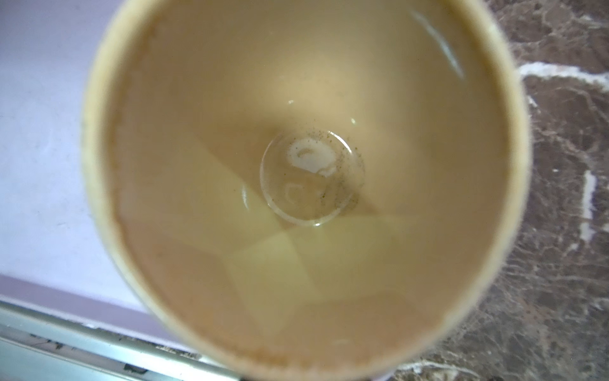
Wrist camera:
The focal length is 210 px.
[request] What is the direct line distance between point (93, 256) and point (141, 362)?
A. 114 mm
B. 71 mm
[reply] B. 71 mm
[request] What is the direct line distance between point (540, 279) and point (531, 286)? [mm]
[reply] 7 mm
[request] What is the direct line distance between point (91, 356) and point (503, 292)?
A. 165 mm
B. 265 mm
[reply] B. 265 mm
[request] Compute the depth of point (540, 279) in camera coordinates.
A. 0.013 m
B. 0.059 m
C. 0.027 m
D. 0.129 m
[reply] D. 0.129 m
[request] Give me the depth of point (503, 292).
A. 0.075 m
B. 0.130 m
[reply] B. 0.130 m
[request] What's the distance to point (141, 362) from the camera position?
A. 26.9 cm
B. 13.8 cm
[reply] B. 13.8 cm
